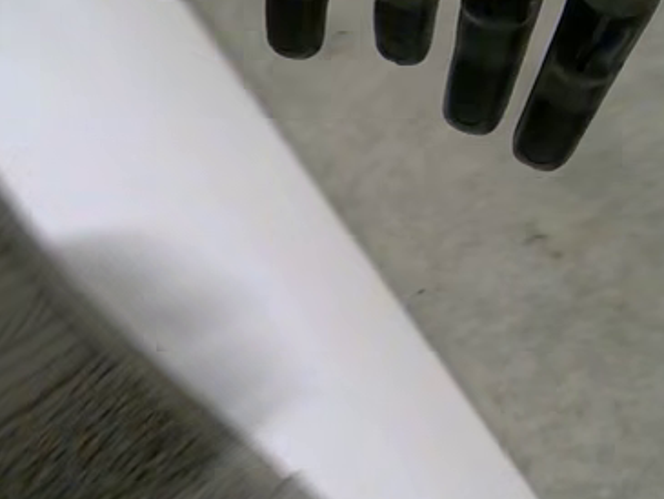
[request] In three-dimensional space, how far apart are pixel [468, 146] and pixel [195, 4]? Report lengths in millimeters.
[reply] 235 mm
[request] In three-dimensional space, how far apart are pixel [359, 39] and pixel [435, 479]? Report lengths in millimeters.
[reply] 313 mm
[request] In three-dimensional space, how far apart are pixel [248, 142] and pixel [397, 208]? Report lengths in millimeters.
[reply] 122 mm
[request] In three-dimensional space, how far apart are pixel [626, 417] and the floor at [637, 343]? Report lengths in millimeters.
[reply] 54 mm
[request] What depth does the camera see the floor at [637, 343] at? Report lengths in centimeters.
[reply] 50 cm
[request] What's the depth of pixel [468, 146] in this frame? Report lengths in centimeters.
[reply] 52 cm
